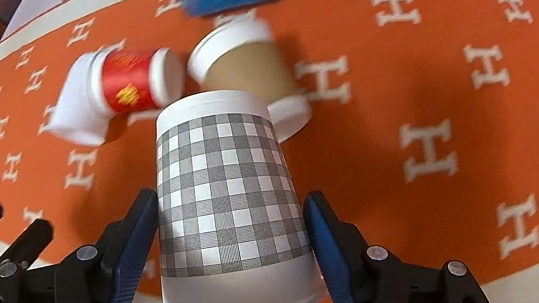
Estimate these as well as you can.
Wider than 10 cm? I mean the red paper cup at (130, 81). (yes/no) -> No
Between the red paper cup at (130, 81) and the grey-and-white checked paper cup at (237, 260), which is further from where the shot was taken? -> The red paper cup
